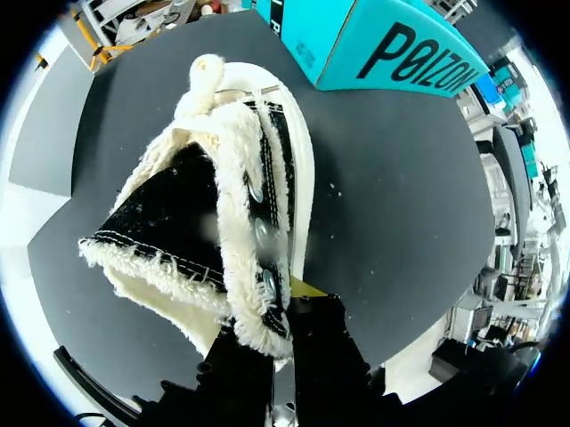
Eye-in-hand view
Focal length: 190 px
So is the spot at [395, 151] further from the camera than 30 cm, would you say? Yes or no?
No
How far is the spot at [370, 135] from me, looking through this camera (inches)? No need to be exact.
8 in
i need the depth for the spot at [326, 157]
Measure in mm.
191 mm
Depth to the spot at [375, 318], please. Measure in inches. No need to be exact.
7 in
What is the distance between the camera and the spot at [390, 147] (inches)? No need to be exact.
8 in
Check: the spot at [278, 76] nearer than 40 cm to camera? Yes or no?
Yes
